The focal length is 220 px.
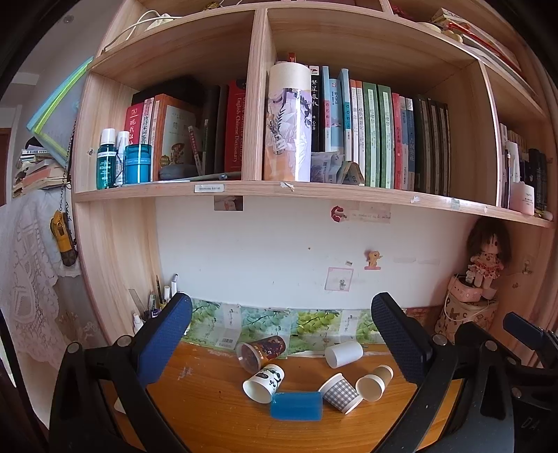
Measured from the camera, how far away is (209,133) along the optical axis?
0.377 meters

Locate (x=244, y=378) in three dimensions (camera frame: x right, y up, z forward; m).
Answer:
(-0.087, -0.361, 0.437)

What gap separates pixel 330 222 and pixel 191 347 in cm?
53.2

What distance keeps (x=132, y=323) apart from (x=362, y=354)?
2.079 ft

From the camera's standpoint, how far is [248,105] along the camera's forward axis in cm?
22.0

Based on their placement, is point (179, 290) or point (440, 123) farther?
point (179, 290)

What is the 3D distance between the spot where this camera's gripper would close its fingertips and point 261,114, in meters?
0.206

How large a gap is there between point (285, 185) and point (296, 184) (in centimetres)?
1.3

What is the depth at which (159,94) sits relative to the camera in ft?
1.162

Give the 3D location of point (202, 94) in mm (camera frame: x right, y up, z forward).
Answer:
(-205, 367, 454)

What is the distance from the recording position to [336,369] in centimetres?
47.0

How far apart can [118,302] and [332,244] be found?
0.581 metres

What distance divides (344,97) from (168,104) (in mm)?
382

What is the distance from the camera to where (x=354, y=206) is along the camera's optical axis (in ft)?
1.719

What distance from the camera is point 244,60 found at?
33.2 cm

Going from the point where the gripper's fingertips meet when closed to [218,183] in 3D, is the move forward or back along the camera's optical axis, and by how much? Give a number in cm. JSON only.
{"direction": "forward", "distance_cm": 11.2}

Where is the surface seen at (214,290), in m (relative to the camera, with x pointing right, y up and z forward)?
(-0.197, -0.174, 0.613)

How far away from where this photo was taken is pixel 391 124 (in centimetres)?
33.0

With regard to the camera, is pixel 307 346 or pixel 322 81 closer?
pixel 322 81

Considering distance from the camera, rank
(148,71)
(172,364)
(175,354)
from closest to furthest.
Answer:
1. (148,71)
2. (172,364)
3. (175,354)

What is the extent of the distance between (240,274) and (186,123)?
437mm

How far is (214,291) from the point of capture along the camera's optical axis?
0.614 metres

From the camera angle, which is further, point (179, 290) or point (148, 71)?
point (179, 290)

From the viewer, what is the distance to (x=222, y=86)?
1.151ft

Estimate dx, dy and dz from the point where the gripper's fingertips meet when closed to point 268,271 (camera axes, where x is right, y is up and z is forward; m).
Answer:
(-0.031, -0.071, 0.453)

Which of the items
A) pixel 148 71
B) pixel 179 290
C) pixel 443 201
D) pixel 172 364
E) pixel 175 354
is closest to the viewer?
pixel 443 201

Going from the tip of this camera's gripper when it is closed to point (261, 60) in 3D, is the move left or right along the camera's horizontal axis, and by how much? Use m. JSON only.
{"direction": "left", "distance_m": 0.023}
